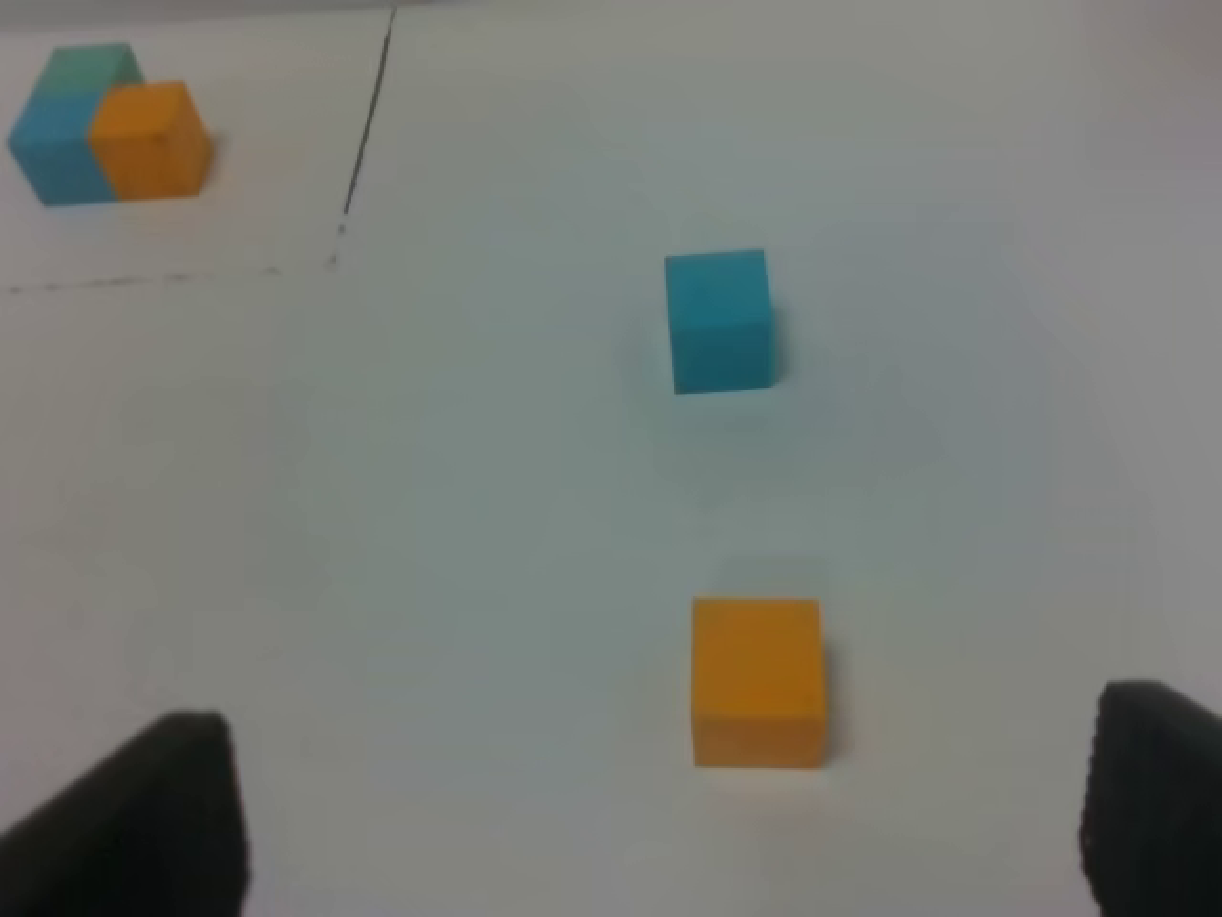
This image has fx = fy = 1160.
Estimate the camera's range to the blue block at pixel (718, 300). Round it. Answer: Around 45 cm.
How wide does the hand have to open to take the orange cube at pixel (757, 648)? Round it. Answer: Around 4 cm.
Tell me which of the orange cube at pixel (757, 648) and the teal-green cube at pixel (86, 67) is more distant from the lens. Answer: The teal-green cube.
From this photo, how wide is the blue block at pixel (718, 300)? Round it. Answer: Around 4 cm.
